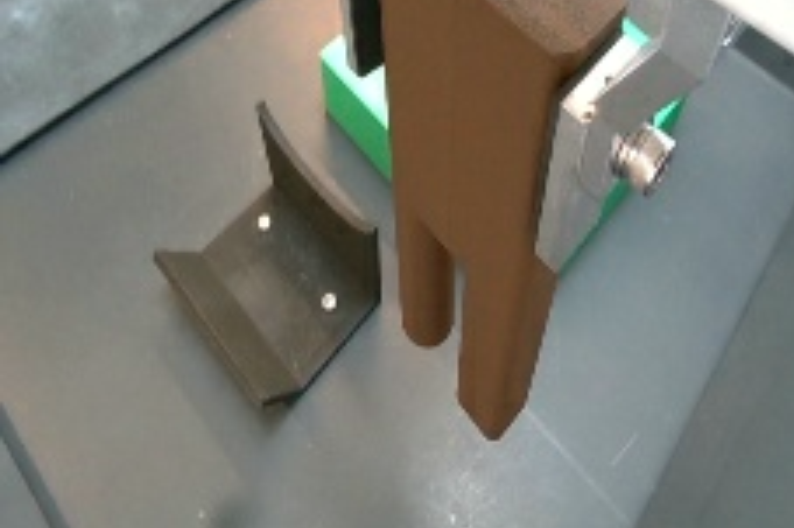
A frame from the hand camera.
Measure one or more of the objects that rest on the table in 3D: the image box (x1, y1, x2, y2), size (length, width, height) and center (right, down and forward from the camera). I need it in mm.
black curved bracket: [154, 105, 381, 406]; [120, 106, 57]; [-90, -2, 395] mm

